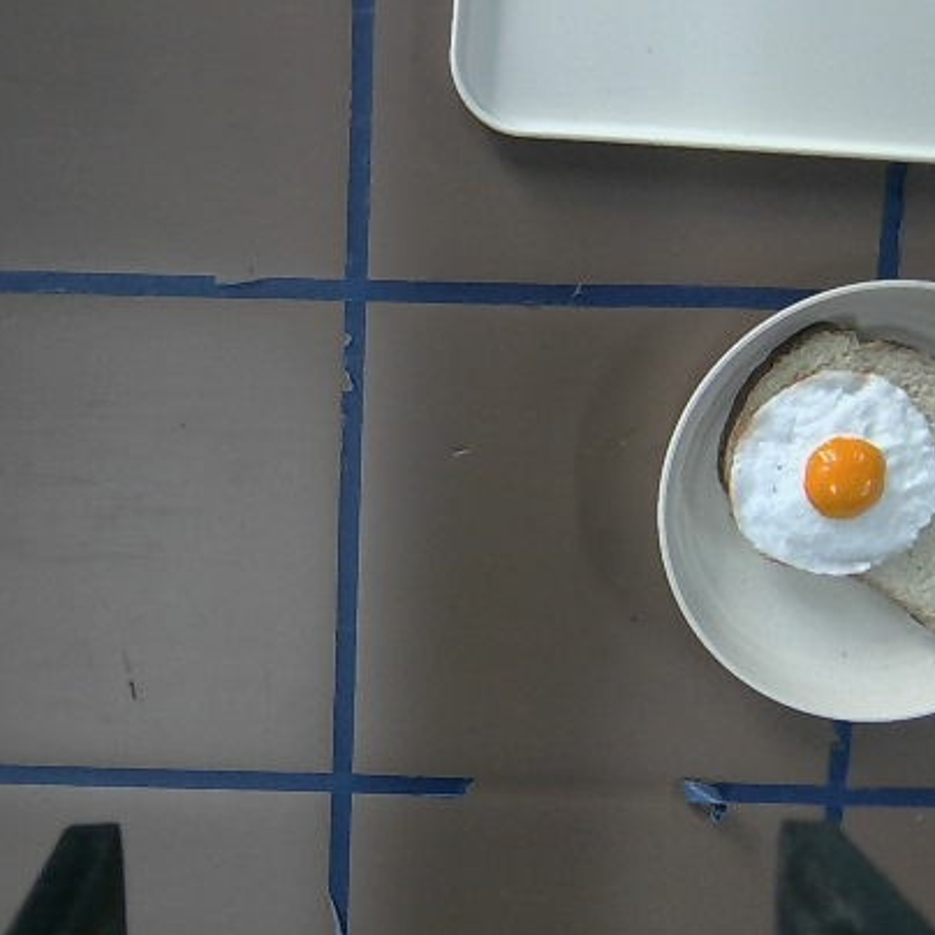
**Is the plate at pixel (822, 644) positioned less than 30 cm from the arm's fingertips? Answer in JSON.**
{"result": false}

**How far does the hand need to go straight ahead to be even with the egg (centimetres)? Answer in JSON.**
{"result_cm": 31.0}

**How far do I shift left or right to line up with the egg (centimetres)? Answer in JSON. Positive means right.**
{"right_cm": 19.3}

